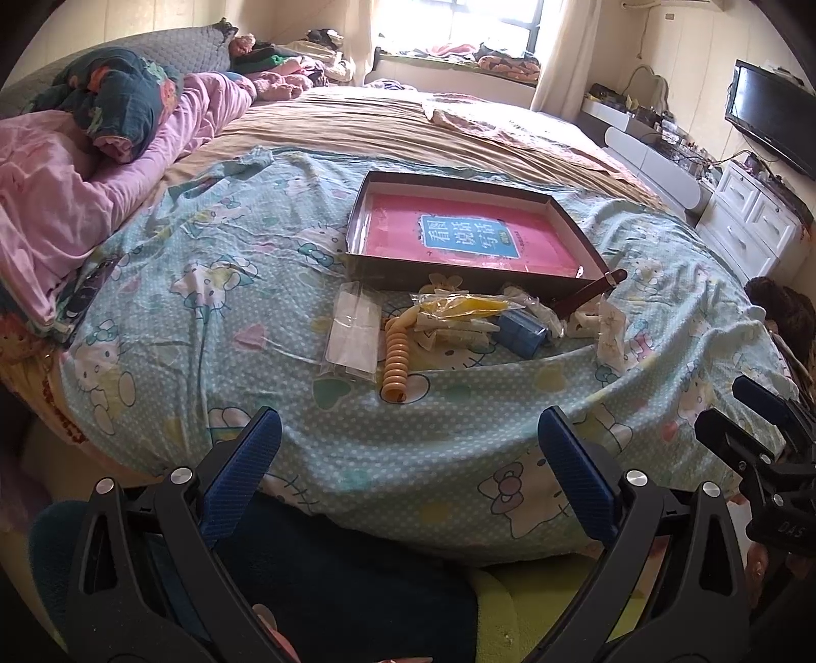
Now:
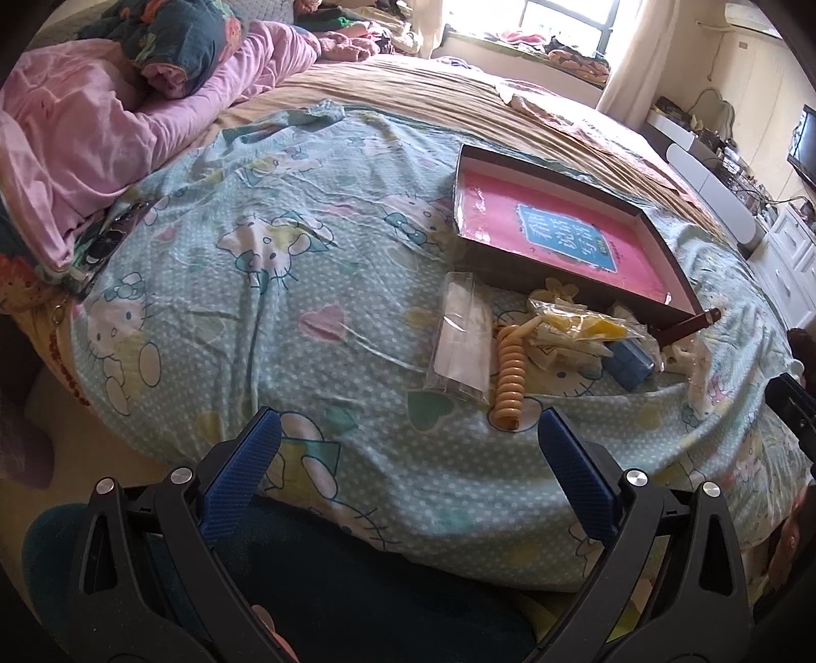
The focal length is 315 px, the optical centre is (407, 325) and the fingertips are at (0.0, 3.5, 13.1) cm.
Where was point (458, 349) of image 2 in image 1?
[346, 342]
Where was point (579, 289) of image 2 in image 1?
[463, 279]
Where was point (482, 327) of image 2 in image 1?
[369, 322]
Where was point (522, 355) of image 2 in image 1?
[405, 340]
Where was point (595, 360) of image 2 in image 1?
[480, 336]
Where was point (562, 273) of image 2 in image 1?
[450, 267]
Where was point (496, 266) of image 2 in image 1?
[387, 273]
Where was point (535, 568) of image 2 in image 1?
[451, 527]
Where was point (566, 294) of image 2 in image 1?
[451, 284]
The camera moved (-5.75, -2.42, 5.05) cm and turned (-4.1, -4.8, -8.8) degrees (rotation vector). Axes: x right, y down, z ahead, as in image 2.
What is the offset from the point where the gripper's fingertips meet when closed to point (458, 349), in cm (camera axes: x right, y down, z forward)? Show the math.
In image 1: (346, 342)
Lens distortion: small
Without the rotation = (346, 342) rotated by (4.1, 4.8, 8.8) degrees = (373, 312)
Disparity in x = 373 - 458 = -85 px
Pixels from centre = 373 - 407 = -34 px
Depth = (focal length · move right - pixels from centre · move ahead) / disparity = (315 · (-5.75) - (-34) · 5.05) / (-85) = (-1811.25 - (-171.7)) / (-85) = -1639.55 / (-85) = 19.3 cm
Right of the camera = (x - centre x) · depth / focal length = (458 - 407) · 19.3 / 315 = 3.1 cm
Down from the camera = (y - centre y) · depth / focal length = (349 - 325) · 19.3 / 315 = 1.5 cm
From the fingertips = (right, down, depth) - fingertips = (3.1, 1.5, 19.3) - (0.0, 3.5, 13.1) = (3.1, -2.0, 6.2) cm
Between the fingers? no
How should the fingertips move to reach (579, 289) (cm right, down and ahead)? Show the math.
In image 1: (463, 279)
Lens distortion: too large to triangulate
Estimated depth ≈ 23.2 cm
Right of the camera ≈ 14.2 cm
Down from the camera ≈ -3.0 cm
From the fingertips = (right, down, depth) - fingertips = (14.2, -3.0, 23.2) - (0.0, 3.5, 13.1) = (14.2, -6.5, 10.1) cm
Between the fingers? no
